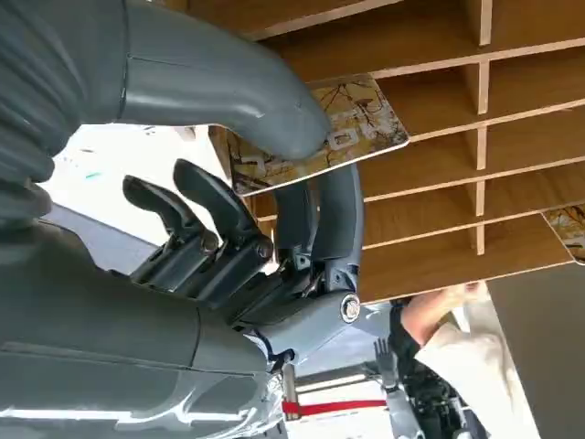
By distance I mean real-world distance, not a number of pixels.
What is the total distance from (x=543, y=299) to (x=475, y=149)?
195 mm

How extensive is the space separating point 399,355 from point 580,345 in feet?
6.08

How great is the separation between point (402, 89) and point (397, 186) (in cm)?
4.1

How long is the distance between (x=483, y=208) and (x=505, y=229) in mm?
34

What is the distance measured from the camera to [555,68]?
149 millimetres

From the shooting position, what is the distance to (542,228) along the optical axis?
19.0 cm

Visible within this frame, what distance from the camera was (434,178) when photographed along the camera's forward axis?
6.51 inches

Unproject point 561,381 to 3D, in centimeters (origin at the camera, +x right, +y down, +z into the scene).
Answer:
(18.0, 10.9, 24.8)

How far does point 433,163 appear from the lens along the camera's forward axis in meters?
0.17

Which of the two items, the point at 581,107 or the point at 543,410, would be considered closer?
the point at 581,107

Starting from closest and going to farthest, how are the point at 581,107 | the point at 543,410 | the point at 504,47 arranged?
the point at 504,47 < the point at 581,107 < the point at 543,410

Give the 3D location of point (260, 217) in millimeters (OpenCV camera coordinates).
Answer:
(-14, -1, 175)

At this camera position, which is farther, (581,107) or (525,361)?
(525,361)

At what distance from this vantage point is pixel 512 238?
0.633 feet

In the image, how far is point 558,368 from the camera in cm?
25.4

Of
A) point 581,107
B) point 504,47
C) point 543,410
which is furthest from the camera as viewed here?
point 543,410

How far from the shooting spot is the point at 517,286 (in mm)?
300

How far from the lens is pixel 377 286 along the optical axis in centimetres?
20.3

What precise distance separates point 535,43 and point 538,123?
51mm

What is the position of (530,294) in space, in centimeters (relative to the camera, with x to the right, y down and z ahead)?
(18.5, 5.9, 29.1)

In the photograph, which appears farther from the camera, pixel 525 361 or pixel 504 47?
pixel 525 361

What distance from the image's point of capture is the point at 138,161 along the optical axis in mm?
287

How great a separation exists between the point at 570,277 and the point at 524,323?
52mm
